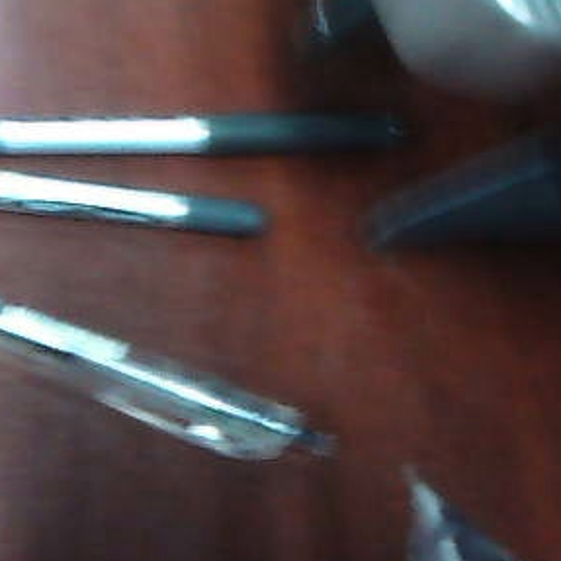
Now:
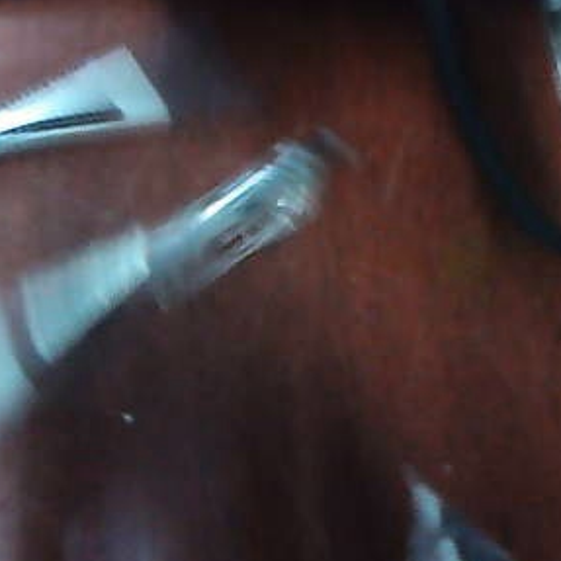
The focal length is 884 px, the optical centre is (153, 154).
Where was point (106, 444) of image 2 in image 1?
out of view
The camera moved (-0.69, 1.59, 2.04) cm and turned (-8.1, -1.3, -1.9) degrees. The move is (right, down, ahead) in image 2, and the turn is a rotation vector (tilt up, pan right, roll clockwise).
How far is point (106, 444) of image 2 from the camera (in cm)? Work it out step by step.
Same point in image 1: out of view, so can't triangulate
Depth ≈ 18.4 cm
